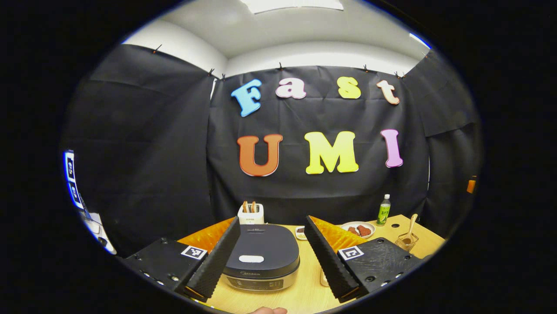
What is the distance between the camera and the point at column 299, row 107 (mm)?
942 mm

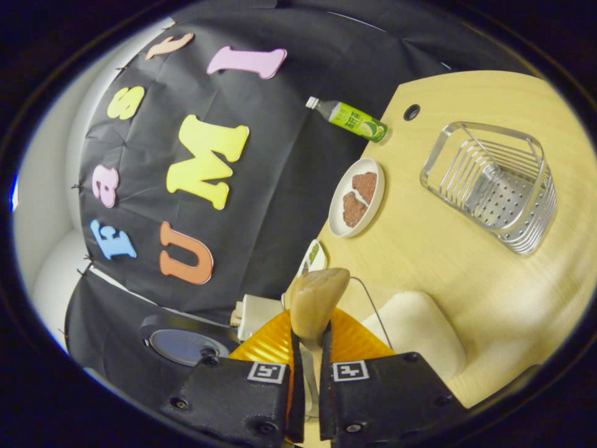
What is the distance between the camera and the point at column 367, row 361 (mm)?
60 mm

